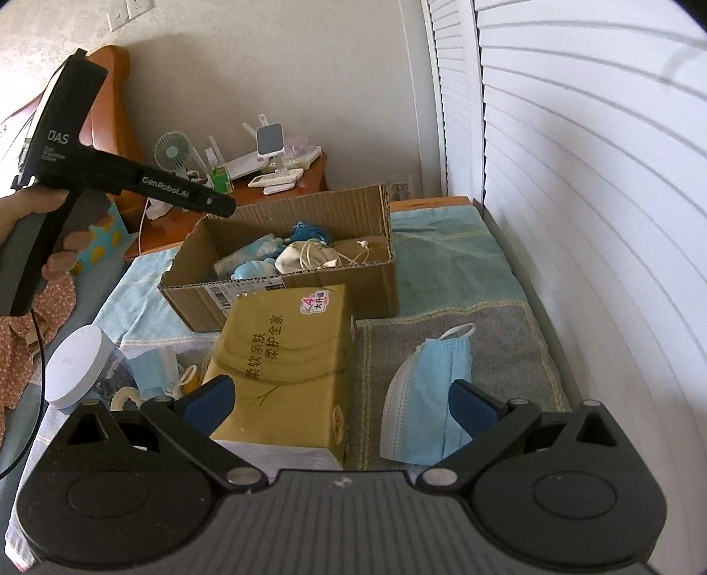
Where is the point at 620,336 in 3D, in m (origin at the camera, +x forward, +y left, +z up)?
(0.157, -0.168, -0.028)

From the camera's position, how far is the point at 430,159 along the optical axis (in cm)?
90.5

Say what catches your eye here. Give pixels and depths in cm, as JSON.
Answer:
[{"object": "blue face mask", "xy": [428, 399], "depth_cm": 19.1}, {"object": "white-lidded jar", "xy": [80, 370], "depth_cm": 21.4}, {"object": "yellow tissue pack", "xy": [283, 367], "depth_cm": 19.7}, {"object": "bed", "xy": [442, 247], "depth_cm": 35.2}]

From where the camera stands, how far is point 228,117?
0.834 m

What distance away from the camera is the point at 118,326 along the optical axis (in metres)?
0.364

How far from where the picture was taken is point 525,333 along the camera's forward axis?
9.70 inches

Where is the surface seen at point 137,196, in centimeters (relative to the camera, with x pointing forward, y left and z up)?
(76.3, 59.9, 26.3)

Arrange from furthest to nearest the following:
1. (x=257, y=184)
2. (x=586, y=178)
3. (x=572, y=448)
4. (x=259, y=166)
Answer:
(x=259, y=166) > (x=257, y=184) > (x=586, y=178) > (x=572, y=448)

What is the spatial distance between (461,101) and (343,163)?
1.489ft

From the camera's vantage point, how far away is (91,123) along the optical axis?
649 millimetres

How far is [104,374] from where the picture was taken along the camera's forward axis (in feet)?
0.760

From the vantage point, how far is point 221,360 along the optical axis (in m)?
0.209

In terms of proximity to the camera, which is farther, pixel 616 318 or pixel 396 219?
pixel 396 219

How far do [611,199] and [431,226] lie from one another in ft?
0.810

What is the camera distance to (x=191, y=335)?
1.066 feet

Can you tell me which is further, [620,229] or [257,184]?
[257,184]

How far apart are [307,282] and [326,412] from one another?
4.68 inches

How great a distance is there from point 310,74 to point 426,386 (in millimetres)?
876
